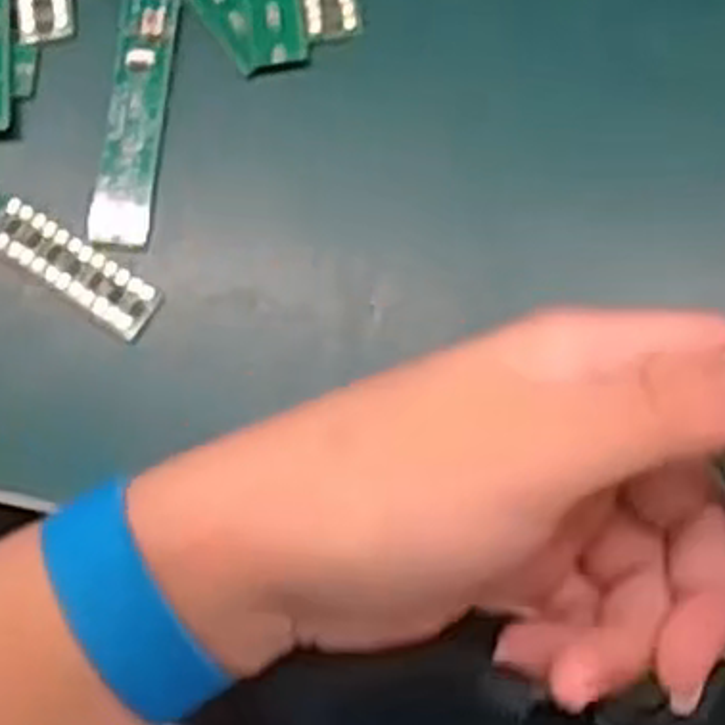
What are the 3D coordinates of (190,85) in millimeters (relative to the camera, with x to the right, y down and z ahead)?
(-54, -87, 416)

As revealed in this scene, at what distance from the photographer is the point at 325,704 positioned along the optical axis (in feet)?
2.151

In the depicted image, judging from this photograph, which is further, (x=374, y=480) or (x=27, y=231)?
(x=27, y=231)

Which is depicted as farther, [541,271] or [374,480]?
[541,271]

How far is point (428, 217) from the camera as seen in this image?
40.2cm

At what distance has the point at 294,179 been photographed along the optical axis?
1.337ft

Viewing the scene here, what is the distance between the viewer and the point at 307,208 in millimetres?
405

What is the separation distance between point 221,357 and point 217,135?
73mm

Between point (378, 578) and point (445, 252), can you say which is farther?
point (445, 252)

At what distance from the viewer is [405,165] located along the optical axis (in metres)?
0.407

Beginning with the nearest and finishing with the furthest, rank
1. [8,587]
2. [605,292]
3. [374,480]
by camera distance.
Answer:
[374,480] → [8,587] → [605,292]

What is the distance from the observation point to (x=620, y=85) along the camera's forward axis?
0.408 metres

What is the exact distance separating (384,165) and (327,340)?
0.059 m

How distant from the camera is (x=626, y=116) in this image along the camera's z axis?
0.405 meters

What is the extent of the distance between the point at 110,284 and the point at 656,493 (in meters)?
0.192

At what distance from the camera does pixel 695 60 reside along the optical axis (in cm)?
40.7

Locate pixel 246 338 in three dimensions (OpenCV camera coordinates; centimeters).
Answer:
(-3.4, -0.7, 39.4)

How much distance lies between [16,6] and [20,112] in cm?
3.6

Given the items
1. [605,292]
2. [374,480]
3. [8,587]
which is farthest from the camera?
[605,292]

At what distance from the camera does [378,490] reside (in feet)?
0.793

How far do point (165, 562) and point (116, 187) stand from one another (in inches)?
7.21

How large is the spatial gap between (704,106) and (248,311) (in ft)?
0.509

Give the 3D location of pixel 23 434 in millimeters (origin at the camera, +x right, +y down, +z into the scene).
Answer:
(-98, 21, 392)
